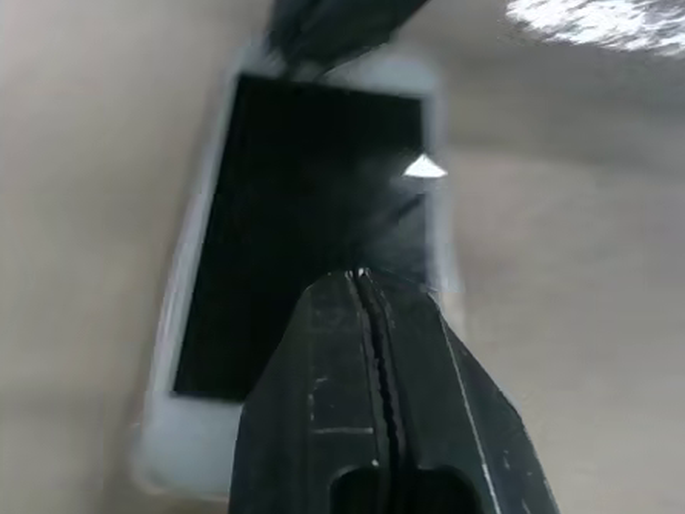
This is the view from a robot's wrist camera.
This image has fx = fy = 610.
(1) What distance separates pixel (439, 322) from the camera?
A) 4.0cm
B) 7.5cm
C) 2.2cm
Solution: B)
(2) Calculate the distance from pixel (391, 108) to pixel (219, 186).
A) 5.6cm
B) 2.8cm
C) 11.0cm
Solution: A)
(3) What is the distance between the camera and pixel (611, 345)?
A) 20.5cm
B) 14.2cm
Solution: B)
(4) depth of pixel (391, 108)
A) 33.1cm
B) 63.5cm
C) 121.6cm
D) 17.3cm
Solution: D)
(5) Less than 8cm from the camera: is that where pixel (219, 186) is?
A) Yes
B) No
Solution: B)
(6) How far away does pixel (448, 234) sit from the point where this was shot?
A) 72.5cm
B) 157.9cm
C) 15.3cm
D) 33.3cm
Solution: C)
